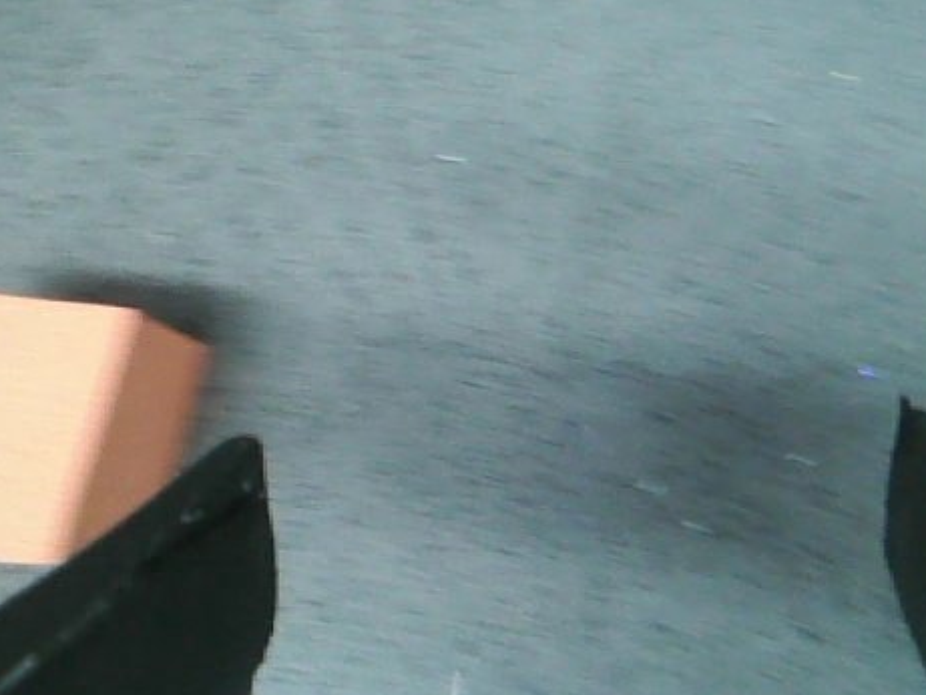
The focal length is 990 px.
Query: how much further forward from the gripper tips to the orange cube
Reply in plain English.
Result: The along-axis distance from the fingertips to the orange cube works out to 3.9 inches.
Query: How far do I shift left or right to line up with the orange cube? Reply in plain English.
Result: The lateral offset of the orange cube from the gripper fingertips is 4.6 inches left.
